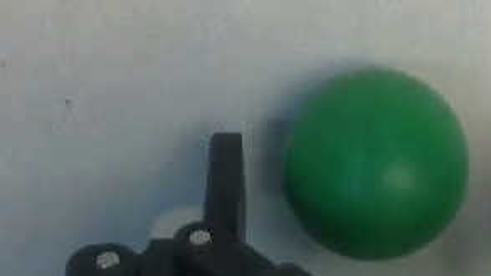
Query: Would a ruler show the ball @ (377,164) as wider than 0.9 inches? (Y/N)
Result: Y
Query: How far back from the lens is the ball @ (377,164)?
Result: About 21.8 centimetres.
